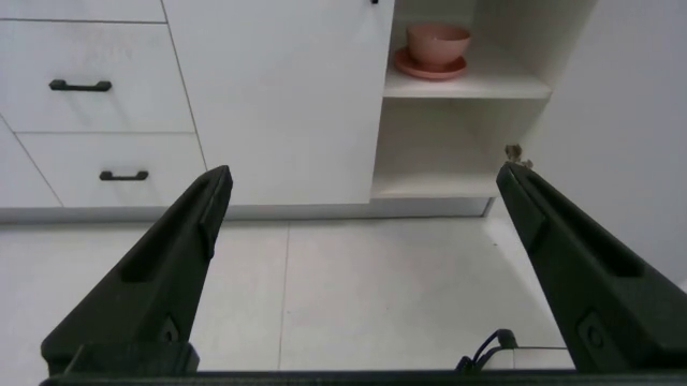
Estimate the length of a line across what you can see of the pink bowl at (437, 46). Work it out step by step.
Actual size ≈ 12.9 cm
Edge pixels: (408, 46), (467, 46)
Size in the image = 467 − 408 = 59 px
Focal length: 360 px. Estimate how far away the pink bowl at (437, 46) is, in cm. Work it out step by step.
Depth = focal length × actual size ÷ size in the image = 360 × 12.9 ÷ 59 = 78.7 cm
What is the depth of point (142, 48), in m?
0.64
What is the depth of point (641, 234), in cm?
61.7
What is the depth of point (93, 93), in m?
0.69
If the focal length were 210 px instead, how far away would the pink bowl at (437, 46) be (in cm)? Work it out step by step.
Depth = focal length × actual size ÷ size in the image = 210 × 12.9 ÷ 59 = 45.9 cm
